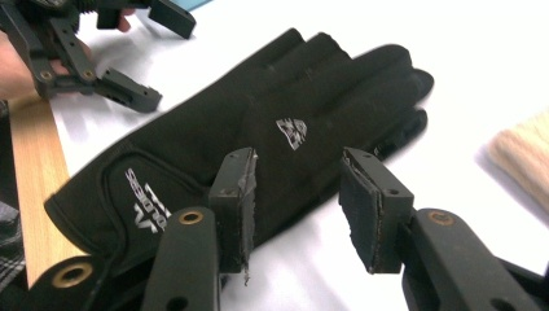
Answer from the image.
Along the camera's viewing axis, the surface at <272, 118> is 18.0 centimetres out.
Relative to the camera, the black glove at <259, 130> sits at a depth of 17.6 centimetres.
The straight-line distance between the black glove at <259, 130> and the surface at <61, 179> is 14.5 centimetres.
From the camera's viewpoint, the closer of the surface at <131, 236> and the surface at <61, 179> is the surface at <131, 236>.
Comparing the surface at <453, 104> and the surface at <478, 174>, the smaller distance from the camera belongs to the surface at <478, 174>.
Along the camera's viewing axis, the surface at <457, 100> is 18.2 centimetres out.
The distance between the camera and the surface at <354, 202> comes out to 8.8 centimetres.
